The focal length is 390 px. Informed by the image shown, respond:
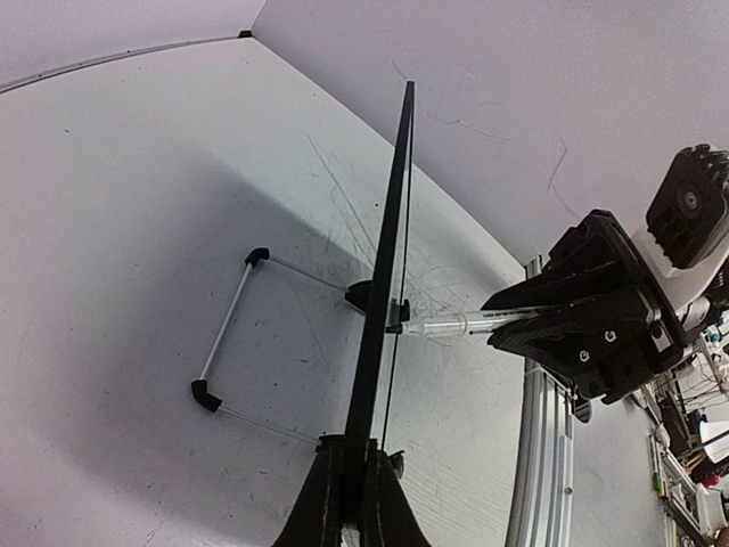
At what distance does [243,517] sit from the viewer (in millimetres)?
213

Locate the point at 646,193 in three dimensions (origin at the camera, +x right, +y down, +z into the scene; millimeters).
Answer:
(530, -133, 559)

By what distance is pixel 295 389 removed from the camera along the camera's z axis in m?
0.297

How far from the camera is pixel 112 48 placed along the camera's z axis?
0.413m

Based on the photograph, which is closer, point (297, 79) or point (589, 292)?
point (589, 292)

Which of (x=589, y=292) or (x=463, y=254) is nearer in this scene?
(x=589, y=292)

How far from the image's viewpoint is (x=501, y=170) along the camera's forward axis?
65.4 cm

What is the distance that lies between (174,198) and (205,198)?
0.106 feet

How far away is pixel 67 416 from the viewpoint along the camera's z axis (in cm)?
18.5

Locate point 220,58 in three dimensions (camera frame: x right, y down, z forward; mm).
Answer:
(-219, -338, 545)

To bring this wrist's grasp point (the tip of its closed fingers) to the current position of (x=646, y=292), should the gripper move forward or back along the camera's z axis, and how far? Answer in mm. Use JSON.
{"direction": "forward", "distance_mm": 63}

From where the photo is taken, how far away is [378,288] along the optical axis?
116 mm

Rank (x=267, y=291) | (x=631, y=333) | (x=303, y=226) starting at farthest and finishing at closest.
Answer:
(x=303, y=226)
(x=267, y=291)
(x=631, y=333)

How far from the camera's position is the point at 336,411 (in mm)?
306

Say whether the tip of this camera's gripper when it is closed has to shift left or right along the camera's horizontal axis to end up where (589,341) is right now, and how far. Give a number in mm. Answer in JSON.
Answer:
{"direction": "right", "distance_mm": 122}

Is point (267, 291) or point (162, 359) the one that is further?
point (267, 291)

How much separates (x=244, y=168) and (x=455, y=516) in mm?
424

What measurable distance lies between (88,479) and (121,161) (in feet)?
0.935

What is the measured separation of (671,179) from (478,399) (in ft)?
1.135

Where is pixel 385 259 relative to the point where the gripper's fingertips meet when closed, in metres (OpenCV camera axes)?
(0.010, -0.054, 0.031)

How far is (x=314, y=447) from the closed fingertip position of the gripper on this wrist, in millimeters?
203

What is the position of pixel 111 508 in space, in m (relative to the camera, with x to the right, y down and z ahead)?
(-0.146, 0.145, 0.169)

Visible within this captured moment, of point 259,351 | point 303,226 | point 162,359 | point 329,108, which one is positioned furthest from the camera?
point 329,108

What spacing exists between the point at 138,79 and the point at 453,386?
1.764 feet

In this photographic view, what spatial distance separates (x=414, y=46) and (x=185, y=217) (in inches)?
19.83

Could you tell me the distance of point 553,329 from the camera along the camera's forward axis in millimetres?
158

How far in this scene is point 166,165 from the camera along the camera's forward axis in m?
0.354
